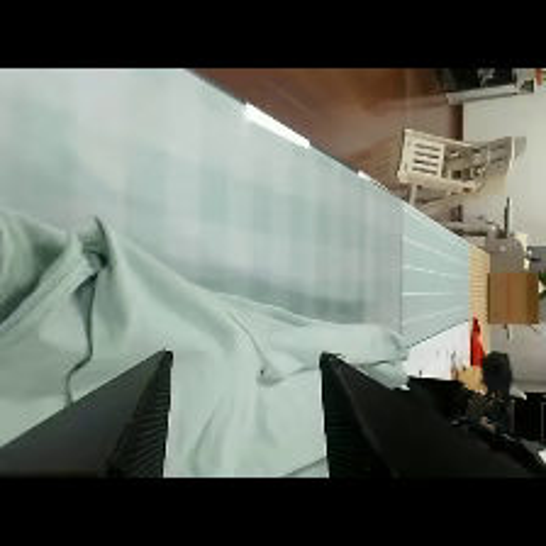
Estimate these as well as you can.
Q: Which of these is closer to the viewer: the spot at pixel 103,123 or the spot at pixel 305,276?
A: The spot at pixel 103,123.
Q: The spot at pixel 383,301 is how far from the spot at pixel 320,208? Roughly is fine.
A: Around 29 cm.
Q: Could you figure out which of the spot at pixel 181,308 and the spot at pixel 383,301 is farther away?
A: The spot at pixel 383,301.
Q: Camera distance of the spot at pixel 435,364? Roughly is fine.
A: Around 130 cm.
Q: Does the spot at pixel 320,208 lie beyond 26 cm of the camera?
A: Yes.
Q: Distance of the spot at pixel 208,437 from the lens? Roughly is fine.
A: Around 41 cm.
